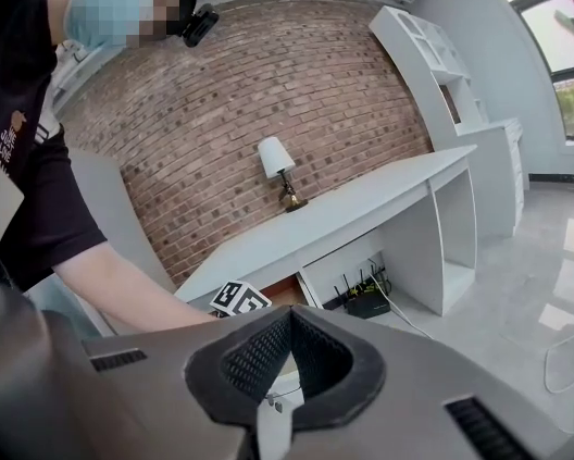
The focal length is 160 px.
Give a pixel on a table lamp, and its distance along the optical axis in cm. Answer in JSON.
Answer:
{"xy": [279, 160], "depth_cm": 76.5}

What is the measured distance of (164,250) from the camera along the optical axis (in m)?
0.891

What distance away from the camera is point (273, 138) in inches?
29.90

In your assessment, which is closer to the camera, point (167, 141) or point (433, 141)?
point (167, 141)

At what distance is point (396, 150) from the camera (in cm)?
101.1

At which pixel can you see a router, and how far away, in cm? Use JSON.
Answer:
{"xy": [365, 299], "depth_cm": 96.2}

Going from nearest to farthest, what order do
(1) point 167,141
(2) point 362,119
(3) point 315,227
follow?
(3) point 315,227, (1) point 167,141, (2) point 362,119

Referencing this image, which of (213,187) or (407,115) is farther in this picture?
(407,115)

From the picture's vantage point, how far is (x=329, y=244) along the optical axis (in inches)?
17.18

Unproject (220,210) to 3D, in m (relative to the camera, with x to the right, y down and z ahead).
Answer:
(-0.388, -0.112, 0.906)

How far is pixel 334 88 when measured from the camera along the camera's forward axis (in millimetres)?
866

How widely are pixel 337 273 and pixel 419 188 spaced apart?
67.9cm

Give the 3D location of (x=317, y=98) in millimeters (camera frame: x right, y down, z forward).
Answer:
(199, -848, 866)

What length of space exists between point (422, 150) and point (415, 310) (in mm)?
1238

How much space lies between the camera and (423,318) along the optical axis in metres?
0.682

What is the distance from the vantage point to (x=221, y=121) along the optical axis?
2.659ft

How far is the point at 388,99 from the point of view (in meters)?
0.930

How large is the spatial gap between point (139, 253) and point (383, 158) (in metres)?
1.630

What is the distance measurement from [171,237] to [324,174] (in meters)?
1.023
